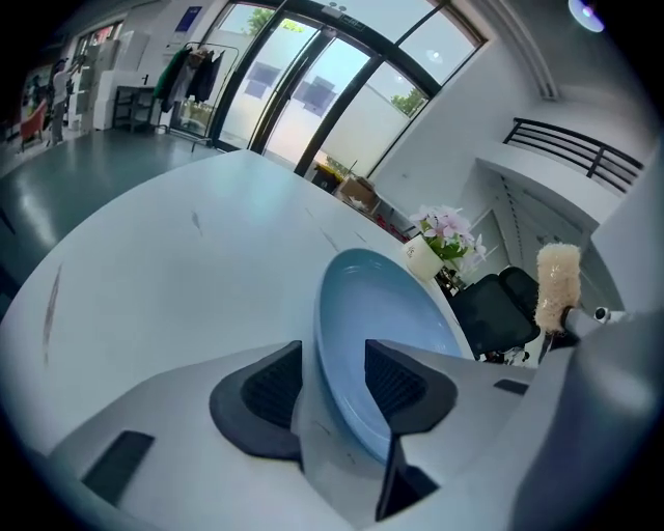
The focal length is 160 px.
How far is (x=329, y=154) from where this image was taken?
6.856ft

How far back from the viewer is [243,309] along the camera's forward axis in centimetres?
10.8

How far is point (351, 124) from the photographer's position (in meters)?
1.812

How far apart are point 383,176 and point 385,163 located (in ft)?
0.662

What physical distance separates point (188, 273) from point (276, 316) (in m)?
0.080

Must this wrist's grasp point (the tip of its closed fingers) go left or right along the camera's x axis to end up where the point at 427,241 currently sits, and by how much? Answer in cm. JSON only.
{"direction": "right", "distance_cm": 24.5}

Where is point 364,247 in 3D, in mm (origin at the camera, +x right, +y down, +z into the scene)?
(65, -35, 310)

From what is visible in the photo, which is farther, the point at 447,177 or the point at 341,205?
the point at 447,177

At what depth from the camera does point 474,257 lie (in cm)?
31.1

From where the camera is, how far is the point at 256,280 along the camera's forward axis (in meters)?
0.131

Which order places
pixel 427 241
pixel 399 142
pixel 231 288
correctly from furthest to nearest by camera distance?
pixel 399 142 > pixel 427 241 > pixel 231 288

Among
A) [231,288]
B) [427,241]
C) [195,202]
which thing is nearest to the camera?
[231,288]

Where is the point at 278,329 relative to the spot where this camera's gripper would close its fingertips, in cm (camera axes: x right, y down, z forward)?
(-5.0, -0.3, 0.5)

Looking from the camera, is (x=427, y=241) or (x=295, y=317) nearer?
(x=295, y=317)

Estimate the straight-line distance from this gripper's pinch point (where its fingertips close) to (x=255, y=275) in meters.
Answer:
0.092

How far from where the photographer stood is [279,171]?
0.339 m

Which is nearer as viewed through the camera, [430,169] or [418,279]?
[418,279]

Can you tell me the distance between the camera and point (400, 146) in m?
1.803

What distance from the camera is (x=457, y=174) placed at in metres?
1.976

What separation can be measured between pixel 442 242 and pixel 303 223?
1.022ft

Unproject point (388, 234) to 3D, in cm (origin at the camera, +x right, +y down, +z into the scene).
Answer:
(18.7, -10.0, 50.2)

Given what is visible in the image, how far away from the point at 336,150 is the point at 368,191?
33.71 inches

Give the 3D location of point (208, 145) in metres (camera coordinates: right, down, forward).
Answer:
(-1.944, -1.868, 1.702)

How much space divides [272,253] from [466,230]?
1.372 feet

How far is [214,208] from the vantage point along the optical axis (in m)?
0.151

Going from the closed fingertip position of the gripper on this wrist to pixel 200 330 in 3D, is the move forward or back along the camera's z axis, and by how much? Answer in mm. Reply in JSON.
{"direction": "back", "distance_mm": 29}

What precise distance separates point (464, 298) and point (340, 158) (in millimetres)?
2385
